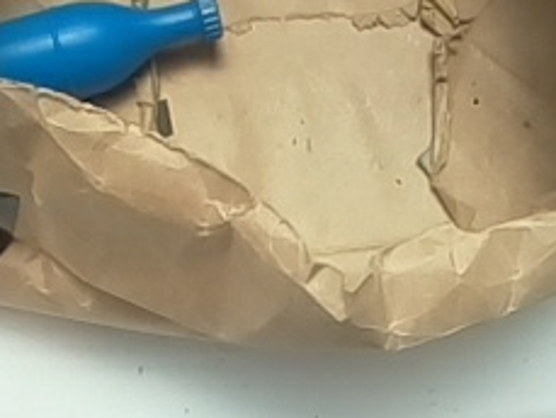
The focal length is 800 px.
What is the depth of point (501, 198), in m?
0.295
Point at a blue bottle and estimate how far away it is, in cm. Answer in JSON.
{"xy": [81, 49], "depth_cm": 28.0}
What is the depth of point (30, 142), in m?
0.200
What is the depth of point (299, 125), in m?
0.301
